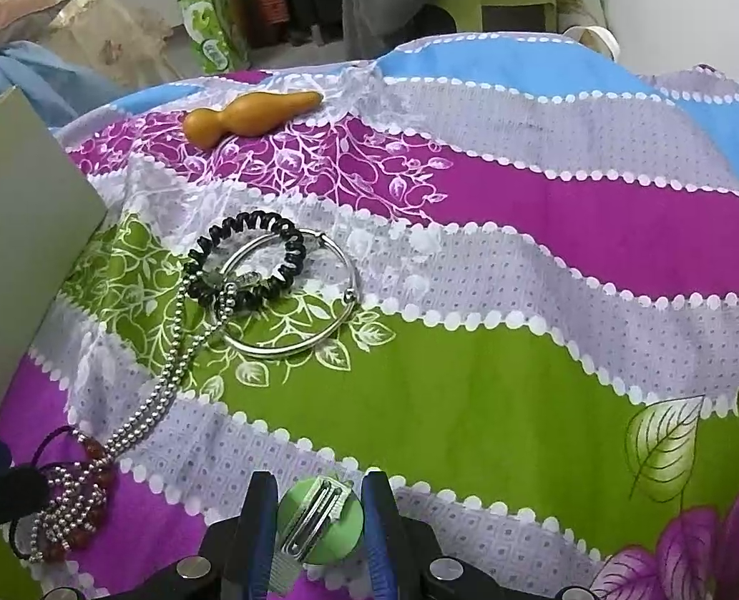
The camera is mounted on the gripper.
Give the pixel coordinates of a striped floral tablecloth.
column 532, row 352
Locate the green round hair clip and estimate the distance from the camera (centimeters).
column 321, row 524, 10 centimetres
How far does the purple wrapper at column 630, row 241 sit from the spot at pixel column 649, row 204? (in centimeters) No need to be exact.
I don't see a purple wrapper.
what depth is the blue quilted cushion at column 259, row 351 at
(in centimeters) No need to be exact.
I don't see the blue quilted cushion anywhere in the frame.
